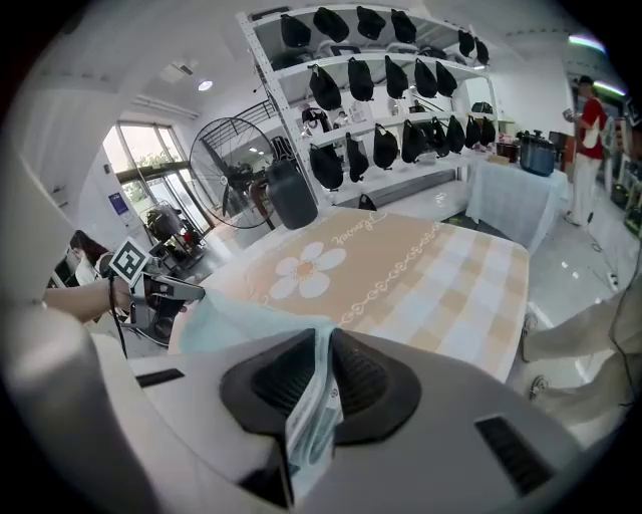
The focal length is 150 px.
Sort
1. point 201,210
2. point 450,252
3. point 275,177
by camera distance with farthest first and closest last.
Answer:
point 201,210, point 275,177, point 450,252

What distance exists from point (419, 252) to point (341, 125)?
0.86 metres

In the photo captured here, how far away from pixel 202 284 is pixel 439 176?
259.9cm

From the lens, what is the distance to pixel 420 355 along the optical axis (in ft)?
0.20

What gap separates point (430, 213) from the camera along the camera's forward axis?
1.28 metres

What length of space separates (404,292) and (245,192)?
1.15 metres

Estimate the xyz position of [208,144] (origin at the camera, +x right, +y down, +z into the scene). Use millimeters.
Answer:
(-782, -747, 738)

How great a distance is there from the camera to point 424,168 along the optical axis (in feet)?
2.91

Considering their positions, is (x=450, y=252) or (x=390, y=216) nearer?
(x=450, y=252)

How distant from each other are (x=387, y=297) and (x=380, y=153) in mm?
911

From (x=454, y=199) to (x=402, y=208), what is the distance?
2.056ft

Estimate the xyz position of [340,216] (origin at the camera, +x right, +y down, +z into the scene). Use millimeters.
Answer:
(54, -119, 465)

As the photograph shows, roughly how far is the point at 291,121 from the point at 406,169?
79.7cm

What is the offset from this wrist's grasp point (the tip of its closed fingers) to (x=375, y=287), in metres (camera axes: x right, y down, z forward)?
(0.088, -0.001, 0.117)

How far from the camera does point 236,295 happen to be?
34.0 cm

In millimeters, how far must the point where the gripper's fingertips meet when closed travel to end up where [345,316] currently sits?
111

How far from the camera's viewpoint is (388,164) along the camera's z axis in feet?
2.71

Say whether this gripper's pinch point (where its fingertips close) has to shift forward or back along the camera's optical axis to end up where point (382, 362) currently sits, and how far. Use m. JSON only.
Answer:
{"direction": "back", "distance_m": 0.044}

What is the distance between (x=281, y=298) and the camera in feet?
0.92

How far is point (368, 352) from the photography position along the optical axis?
72 millimetres

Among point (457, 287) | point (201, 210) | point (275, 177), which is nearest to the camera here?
point (457, 287)

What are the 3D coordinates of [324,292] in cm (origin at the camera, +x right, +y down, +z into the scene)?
(0.2, 6.6, 25.5)

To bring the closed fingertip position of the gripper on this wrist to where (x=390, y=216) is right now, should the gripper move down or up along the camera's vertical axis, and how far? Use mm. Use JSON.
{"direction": "up", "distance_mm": 150}

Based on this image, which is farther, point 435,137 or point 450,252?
point 435,137

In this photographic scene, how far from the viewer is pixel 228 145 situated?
175.60 inches

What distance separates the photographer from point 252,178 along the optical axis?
0.88m

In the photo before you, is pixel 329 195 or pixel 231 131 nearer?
pixel 329 195
